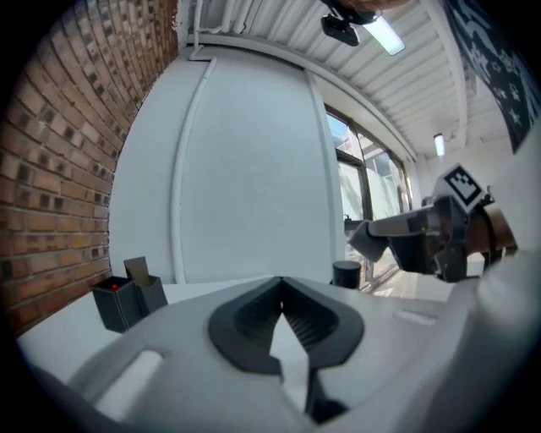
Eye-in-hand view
Query: need distance the point at (180, 237) to the point at (308, 271)
Measure in mm. A rough figure will do. Just the number.
Result: 688
Query: camera to the point at (178, 156) distance pls
Measure in mm. A rough figure will do. Just the number.
Result: 475
Query: So how far away from us is the point at (381, 168) in this picture (mm)? A rough figure will do. Just the number.
Result: 1707
Query: So how far away from us is the point at (308, 271) in this picture (mm)? A rough figure will do. Just the number.
Result: 692
Query: depth from camera for the point at (353, 118)
Measure in mm. A rough figure will do. Just the number.
Result: 1429
Query: Based on this photo, what's the distance between the point at (381, 168) and the point at (353, 118) (mm)? A rough figure will do. Just the number.
Result: 948
